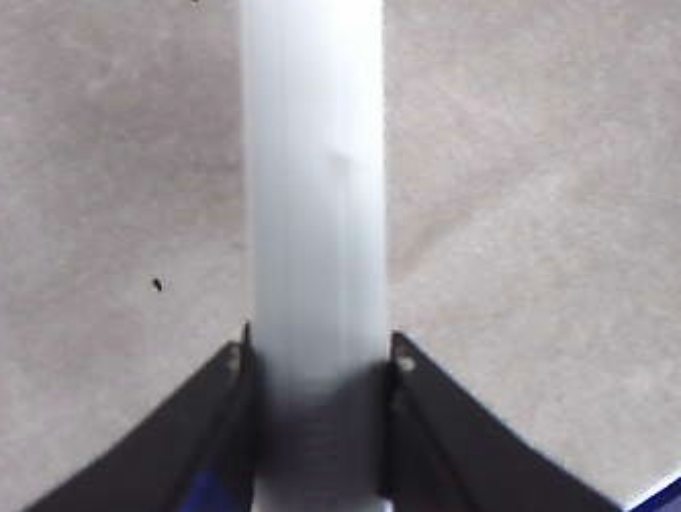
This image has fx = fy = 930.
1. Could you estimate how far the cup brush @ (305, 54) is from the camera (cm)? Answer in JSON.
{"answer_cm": 10.8}
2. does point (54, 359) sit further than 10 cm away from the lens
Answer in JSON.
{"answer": true}
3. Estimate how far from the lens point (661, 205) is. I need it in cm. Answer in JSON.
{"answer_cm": 37.2}
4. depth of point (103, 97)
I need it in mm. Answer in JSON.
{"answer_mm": 362}
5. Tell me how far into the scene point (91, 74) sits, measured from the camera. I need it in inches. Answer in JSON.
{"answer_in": 14.3}
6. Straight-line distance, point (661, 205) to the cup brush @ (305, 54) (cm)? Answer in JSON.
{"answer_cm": 29.5}
